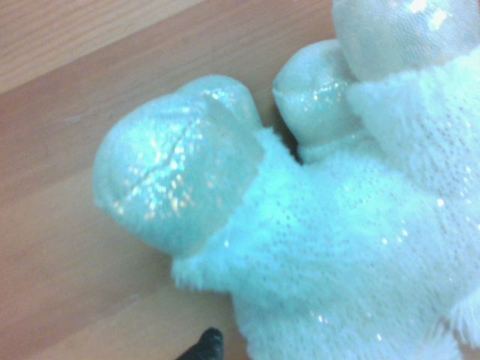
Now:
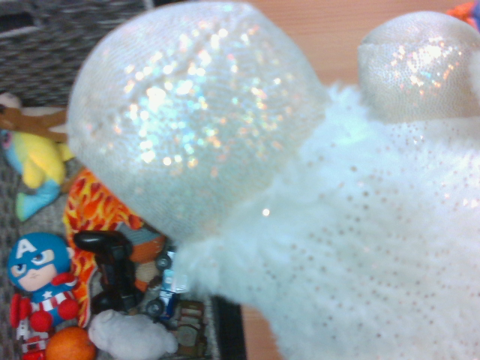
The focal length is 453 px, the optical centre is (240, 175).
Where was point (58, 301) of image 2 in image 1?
out of view
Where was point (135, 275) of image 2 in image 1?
out of view
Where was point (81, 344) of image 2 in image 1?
out of view
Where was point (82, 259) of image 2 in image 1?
out of view
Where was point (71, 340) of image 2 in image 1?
out of view
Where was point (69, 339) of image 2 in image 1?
out of view
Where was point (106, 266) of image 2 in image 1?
out of view
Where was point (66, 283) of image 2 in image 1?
out of view
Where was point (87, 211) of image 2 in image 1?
out of view
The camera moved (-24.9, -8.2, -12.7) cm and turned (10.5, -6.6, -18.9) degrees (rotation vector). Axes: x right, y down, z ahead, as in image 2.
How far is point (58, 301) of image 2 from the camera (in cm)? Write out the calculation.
In image 1: out of view, so can't triangulate
Estimated depth ≈ 76.2 cm
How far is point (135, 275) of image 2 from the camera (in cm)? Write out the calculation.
In image 1: out of view, so can't triangulate
Estimated depth ≈ 77.8 cm
